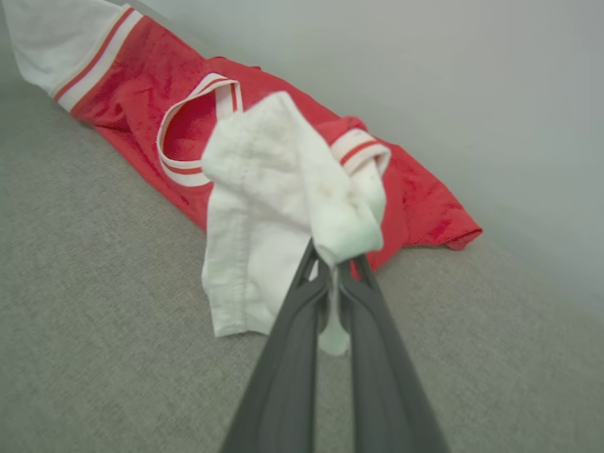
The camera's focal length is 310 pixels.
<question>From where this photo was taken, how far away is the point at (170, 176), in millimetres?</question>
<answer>221 millimetres.</answer>
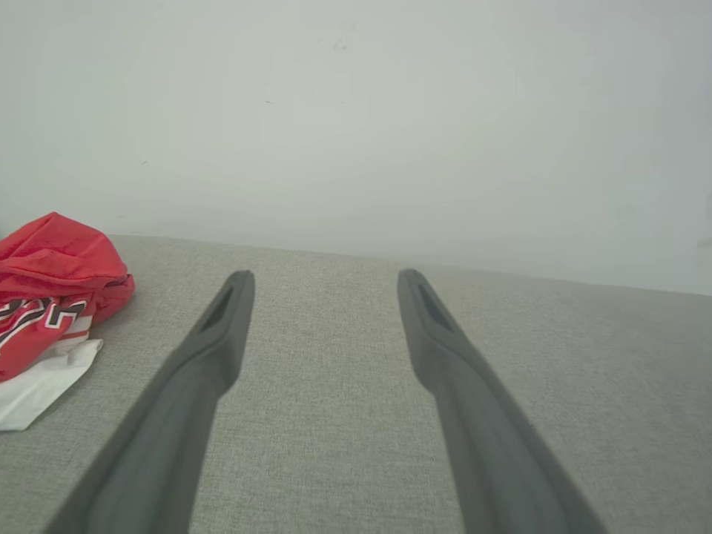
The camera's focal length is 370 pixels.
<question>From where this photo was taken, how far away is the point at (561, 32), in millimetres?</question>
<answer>525 millimetres.</answer>
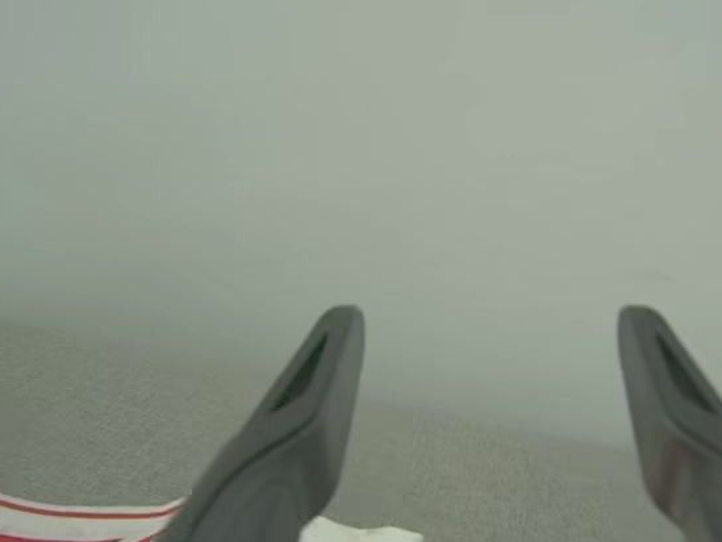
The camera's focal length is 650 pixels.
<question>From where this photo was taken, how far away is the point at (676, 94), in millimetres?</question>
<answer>481 millimetres.</answer>
